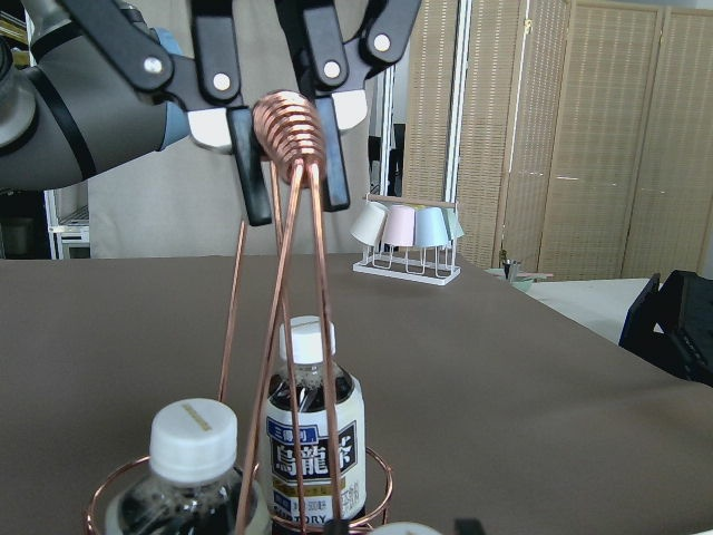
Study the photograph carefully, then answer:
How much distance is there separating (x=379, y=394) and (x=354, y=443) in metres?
0.356

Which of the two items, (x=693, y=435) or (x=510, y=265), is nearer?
(x=693, y=435)

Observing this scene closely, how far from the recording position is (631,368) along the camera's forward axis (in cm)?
74.4

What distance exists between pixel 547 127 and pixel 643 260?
785 mm

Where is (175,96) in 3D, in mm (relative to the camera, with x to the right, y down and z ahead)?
(-57, -53, 160)

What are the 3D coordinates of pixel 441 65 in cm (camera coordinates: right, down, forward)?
(30.0, -72.0, 184.7)

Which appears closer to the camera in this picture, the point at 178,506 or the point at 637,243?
the point at 178,506

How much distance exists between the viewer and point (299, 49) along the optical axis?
17.5 cm

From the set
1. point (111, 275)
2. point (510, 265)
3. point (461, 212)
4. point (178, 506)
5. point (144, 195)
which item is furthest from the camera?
point (461, 212)

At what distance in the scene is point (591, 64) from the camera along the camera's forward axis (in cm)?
207.7

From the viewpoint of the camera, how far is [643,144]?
2.182 m

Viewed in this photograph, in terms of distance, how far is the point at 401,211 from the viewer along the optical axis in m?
1.126

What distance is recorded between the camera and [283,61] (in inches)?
70.84

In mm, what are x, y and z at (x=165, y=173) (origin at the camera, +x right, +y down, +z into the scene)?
(-671, -323, 1796)

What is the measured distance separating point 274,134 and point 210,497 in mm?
151

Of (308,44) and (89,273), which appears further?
(89,273)

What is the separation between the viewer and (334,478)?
172 mm

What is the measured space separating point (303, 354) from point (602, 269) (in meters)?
2.297

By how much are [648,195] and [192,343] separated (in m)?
2.149

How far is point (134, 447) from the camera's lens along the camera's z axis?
1.725 ft

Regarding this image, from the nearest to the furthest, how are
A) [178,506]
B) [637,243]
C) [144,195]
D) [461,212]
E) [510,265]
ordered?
[178,506], [510,265], [144,195], [461,212], [637,243]

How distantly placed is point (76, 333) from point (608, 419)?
0.761m

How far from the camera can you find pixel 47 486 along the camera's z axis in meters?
0.463
